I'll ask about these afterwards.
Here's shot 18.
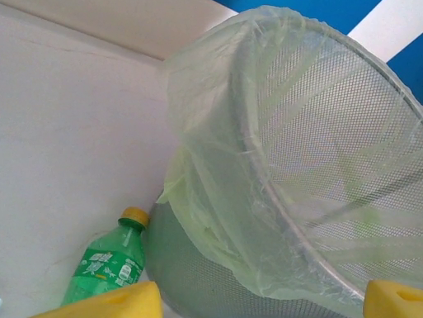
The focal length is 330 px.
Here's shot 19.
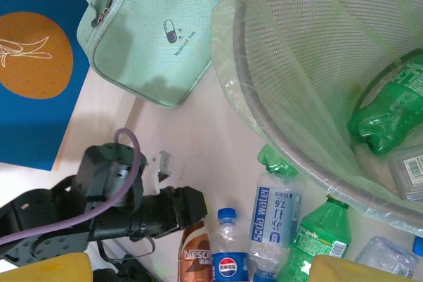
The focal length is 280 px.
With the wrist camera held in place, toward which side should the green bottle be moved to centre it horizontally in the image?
left
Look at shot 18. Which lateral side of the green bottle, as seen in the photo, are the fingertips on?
right
